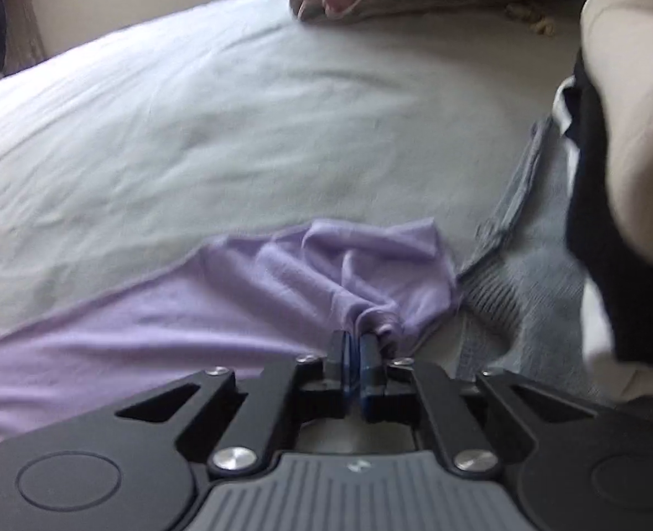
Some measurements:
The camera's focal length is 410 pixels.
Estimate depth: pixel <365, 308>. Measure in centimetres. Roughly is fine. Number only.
17
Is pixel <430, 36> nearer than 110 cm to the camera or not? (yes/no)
Yes.
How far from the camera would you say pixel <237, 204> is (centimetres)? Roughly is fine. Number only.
25
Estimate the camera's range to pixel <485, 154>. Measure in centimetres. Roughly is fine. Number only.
25
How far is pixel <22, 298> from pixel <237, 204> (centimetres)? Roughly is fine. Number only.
17
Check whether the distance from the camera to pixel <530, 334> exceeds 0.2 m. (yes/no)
No.
